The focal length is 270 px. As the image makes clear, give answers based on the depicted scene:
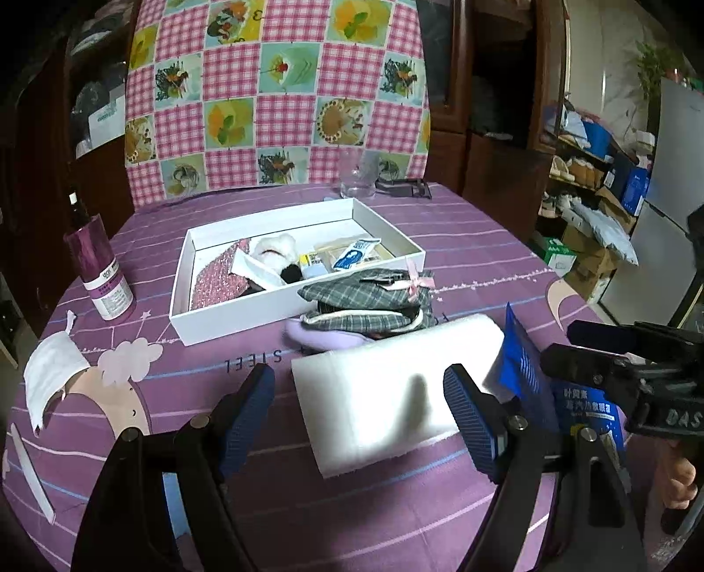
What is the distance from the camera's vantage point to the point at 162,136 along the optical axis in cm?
40.9

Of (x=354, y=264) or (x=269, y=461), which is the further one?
(x=354, y=264)

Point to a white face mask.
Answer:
[51,374]

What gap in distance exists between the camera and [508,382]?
0.446ft

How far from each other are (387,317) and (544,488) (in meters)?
0.185

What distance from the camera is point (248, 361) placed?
0.216m

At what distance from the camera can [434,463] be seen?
15.3cm

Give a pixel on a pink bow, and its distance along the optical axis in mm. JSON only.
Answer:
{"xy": [414, 281], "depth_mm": 181}

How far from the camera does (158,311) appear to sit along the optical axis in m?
0.256

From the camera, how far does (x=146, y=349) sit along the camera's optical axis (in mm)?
212

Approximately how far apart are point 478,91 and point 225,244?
2.318ft

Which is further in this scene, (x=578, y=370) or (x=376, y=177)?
(x=376, y=177)

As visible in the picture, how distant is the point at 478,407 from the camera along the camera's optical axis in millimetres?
82

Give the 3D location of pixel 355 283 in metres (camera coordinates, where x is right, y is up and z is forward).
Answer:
(-0.002, 0.008, 0.176)

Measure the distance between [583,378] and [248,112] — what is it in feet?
2.117

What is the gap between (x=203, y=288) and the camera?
252 mm

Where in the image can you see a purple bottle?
[99, 273]

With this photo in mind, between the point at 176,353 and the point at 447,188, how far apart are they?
0.665 m

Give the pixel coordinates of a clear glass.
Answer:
(357,178)

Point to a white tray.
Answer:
(304, 304)

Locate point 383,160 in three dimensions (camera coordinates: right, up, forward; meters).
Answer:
(0.061, 0.327, 0.594)

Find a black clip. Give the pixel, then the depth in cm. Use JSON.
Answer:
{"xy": [407, 187], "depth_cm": 53.6}

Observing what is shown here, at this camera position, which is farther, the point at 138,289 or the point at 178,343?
the point at 138,289
